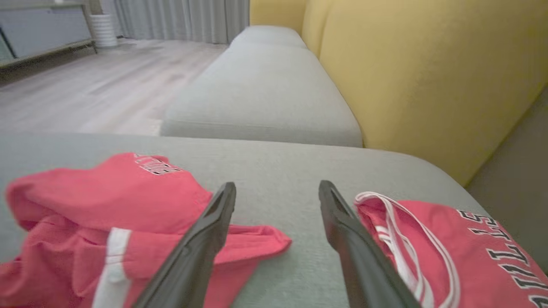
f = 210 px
As for the yellow backrest at pixel (427, 77) and the point at (198, 274), the farther away is the yellow backrest at pixel (427, 77).
In the comparison between the point at (203, 288) and the point at (174, 32), the closer to the camera is the point at (203, 288).
From the lens, the point at (86, 88) is about 149.7 centimetres away.
The 3D distance between the yellow backrest at pixel (427, 77) and the point at (174, 32) comes to 371.1 centimetres.
From the viewpoint of this photo, the point at (383, 162) is 38.9 centimetres away.
The Euclidean distance from the point at (86, 88) to the point at (203, 288) measures 207.4 centimetres.
For the point at (87, 44) versus the point at (56, 119), closer to the camera is the point at (56, 119).
